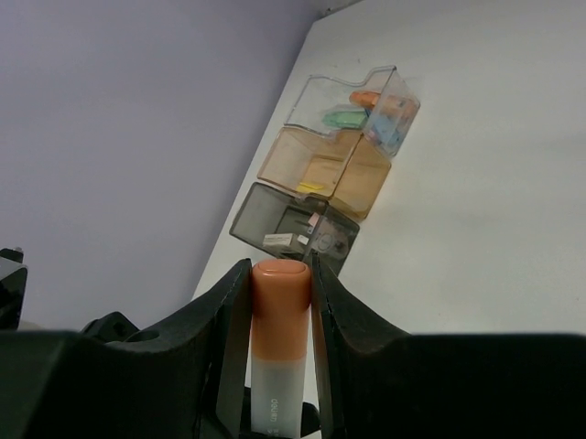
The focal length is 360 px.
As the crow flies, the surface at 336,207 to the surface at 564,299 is 0.209 m.
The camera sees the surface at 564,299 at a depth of 0.251 m.
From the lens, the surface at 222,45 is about 0.628 m away.
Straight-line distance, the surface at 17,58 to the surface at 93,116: 0.107 m.
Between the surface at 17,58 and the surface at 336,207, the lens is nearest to the surface at 336,207.
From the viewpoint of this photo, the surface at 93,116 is 0.530 m away.
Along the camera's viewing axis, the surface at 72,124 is 0.516 m out.
